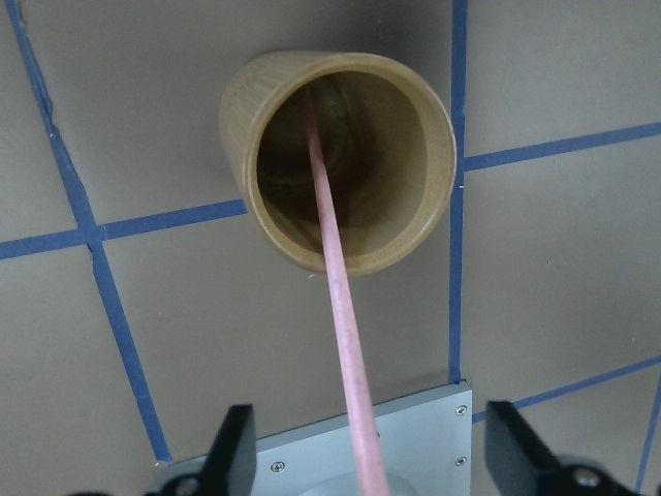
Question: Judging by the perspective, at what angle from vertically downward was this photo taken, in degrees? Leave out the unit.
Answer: 28

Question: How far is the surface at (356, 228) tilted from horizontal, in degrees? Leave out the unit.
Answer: 89

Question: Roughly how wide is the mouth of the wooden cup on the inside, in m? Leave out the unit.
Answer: 0.074

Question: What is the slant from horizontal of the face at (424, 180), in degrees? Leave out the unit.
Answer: 79

